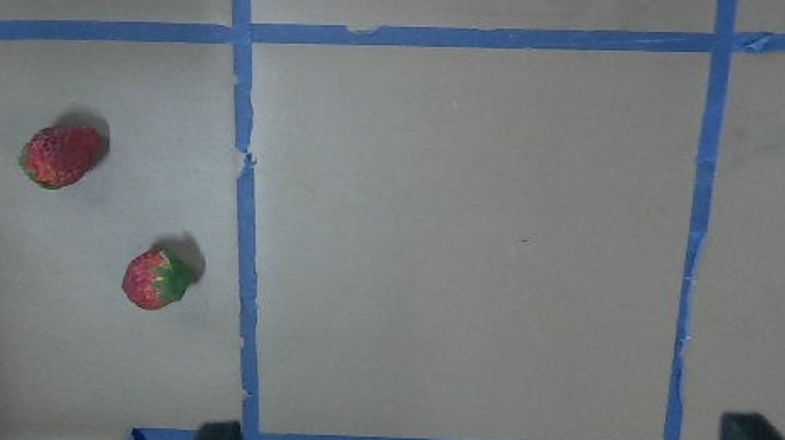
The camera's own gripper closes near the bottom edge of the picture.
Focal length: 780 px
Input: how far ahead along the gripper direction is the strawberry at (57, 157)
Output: 23.2 cm or so.
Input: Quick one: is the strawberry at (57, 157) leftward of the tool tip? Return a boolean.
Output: true
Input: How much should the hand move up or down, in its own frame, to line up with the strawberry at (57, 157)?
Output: The gripper should go 3.3 cm up.
